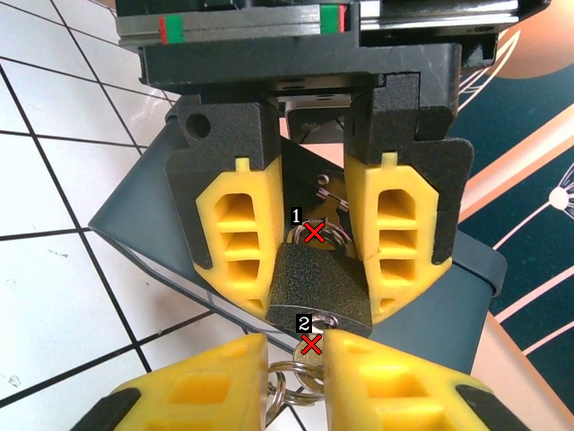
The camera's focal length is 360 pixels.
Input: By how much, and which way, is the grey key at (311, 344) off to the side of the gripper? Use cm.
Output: right by 0.5
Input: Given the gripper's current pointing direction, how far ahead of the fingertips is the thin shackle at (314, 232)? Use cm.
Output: 4.3
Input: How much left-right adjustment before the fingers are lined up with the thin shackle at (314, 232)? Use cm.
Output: right by 0.8
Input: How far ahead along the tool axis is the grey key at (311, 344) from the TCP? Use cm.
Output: 0.6
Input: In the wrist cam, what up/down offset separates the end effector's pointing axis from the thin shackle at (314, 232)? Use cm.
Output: up by 1.2
